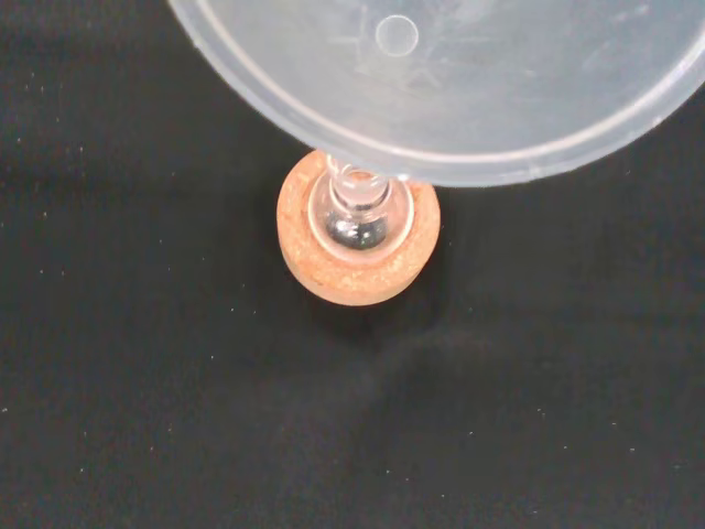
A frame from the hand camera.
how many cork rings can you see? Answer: just one
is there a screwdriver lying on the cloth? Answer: No, there's no screwdriver in view.
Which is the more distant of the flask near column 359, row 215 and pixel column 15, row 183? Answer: pixel column 15, row 183
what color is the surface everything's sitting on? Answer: The surface is black.
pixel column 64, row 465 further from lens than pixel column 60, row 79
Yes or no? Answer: no
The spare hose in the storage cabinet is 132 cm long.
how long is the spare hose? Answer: 132 cm
